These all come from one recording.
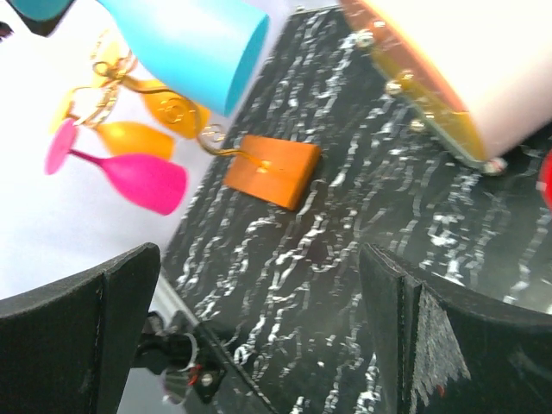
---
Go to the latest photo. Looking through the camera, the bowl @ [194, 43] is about nine inches away.
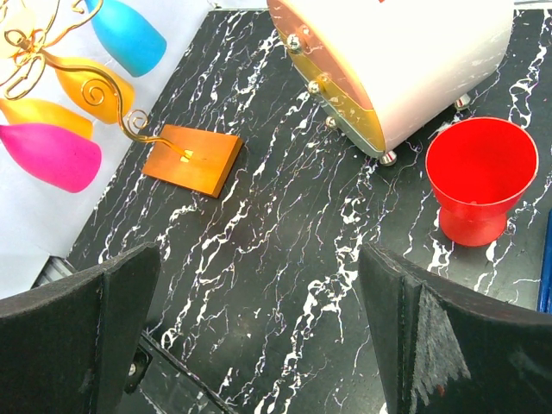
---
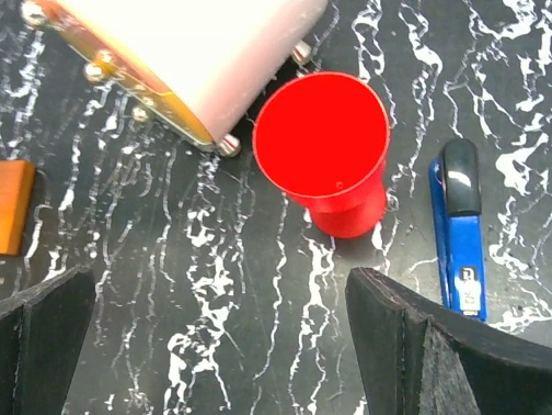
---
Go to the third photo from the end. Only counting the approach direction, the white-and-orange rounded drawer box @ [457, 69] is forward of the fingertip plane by six inches.
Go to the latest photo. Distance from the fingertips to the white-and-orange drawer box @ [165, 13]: eight inches.
